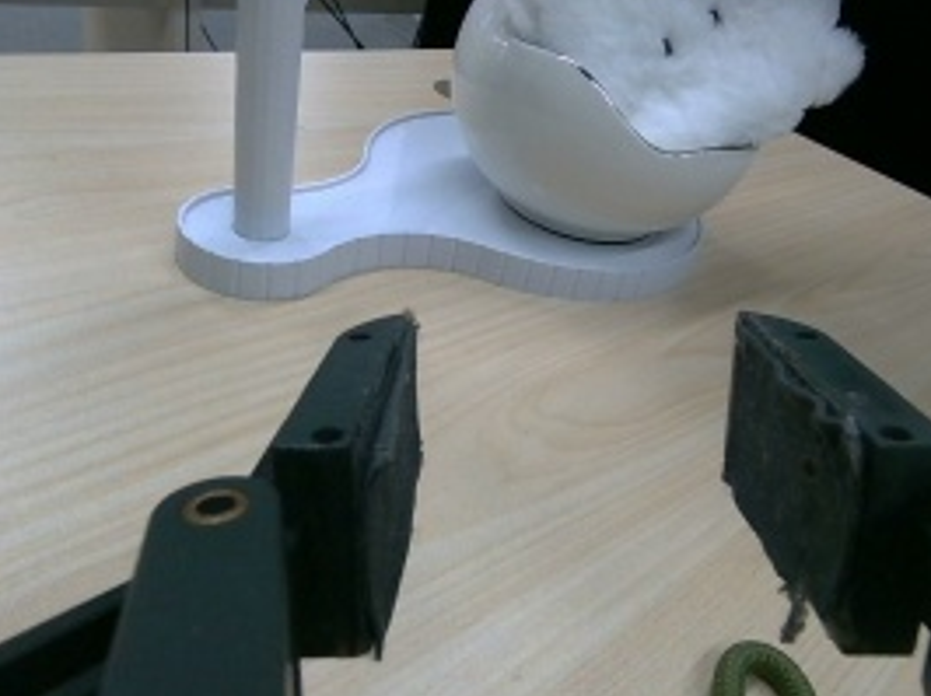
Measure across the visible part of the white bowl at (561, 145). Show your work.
Actual size ≈ 11.2 cm
Edge pixels: (456, 72), (696, 216)
Size in the image = sqrt((696 - 456)^2 + (216 - 72)^2) = 280 px
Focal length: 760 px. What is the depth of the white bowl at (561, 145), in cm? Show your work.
Depth = focal length * actual size / size in the image = 760 * 11.2 / 280 = 30.4 cm
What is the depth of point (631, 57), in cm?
28.7
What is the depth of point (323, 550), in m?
0.073
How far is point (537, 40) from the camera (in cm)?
27.5
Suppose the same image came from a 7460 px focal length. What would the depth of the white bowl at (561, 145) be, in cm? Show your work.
Depth = focal length * actual size / size in the image = 7460 * 11.2 / 280 = 298.4 cm
